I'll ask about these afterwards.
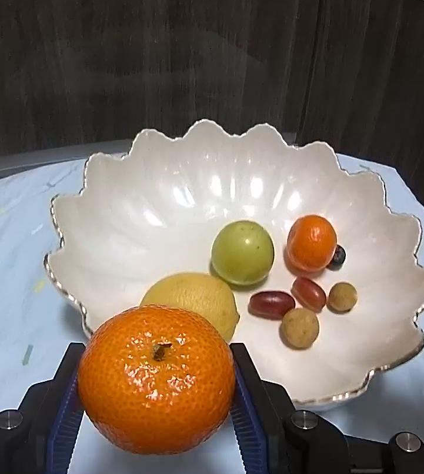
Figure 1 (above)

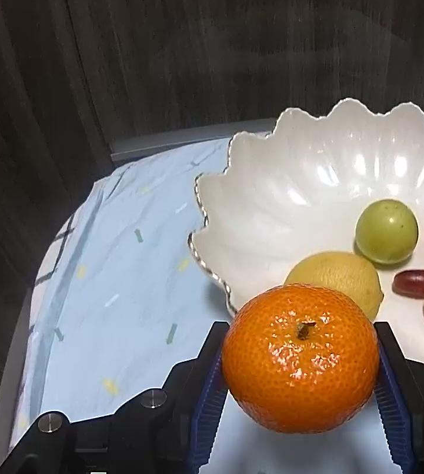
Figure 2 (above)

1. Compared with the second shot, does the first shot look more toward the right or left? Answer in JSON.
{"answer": "right"}
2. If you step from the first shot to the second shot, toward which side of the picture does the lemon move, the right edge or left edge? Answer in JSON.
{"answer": "right edge"}
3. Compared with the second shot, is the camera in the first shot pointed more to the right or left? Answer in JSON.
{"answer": "right"}
